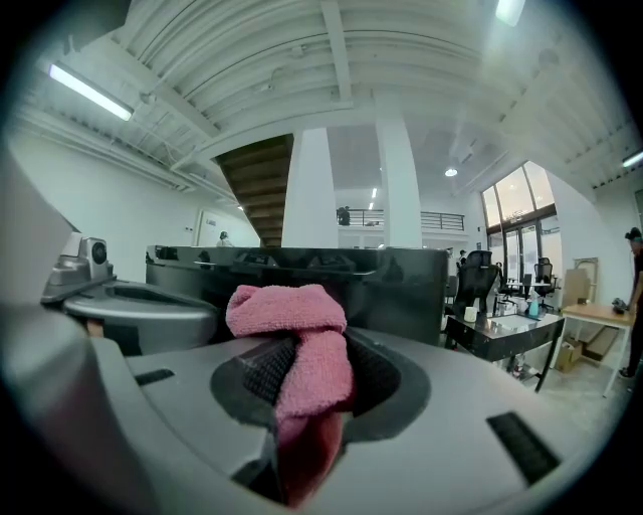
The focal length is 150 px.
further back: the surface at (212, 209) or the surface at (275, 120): the surface at (212, 209)
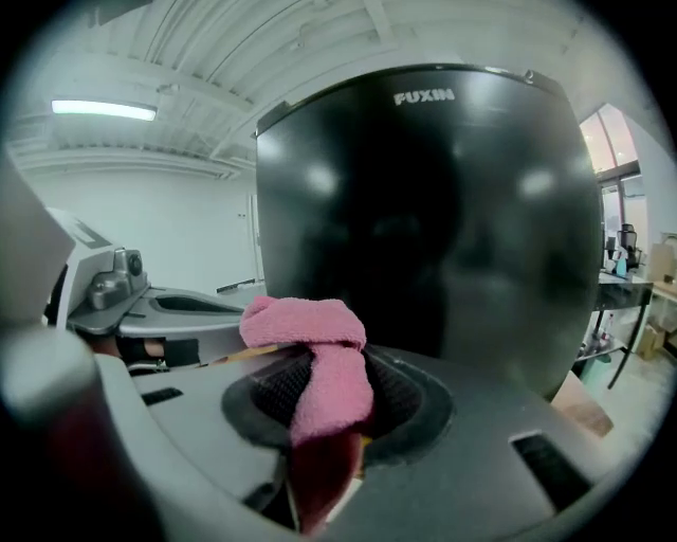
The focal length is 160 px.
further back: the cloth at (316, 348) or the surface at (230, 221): the surface at (230, 221)
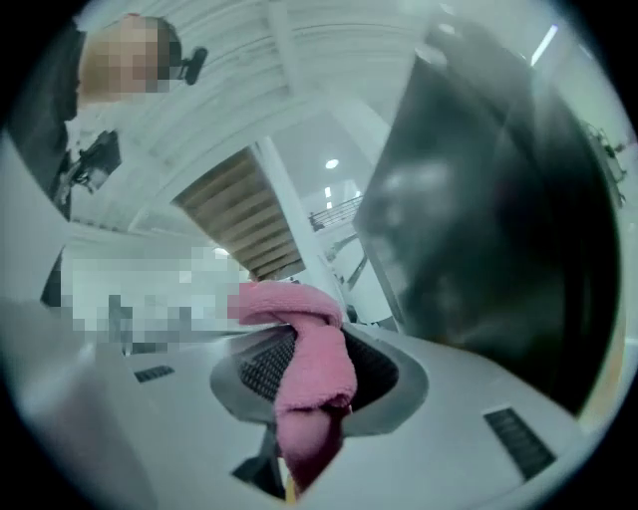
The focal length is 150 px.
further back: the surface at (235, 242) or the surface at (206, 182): the surface at (235, 242)
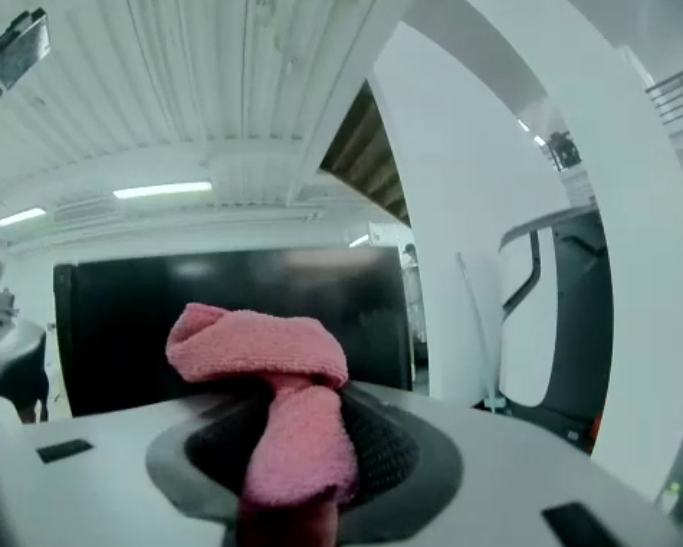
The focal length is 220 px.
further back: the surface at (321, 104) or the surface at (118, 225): the surface at (118, 225)
